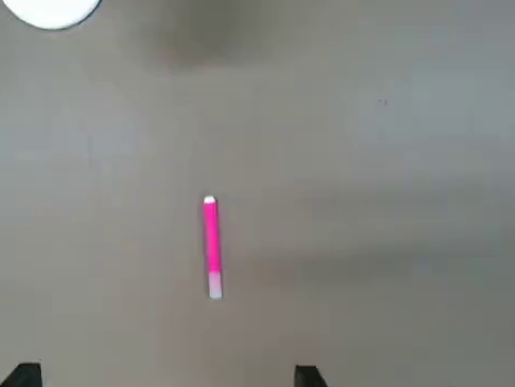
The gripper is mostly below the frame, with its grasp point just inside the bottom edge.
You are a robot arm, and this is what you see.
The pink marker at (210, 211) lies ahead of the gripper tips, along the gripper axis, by 16.0 inches.
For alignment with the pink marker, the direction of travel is right.
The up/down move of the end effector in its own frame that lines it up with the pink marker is 1.0 inches up.
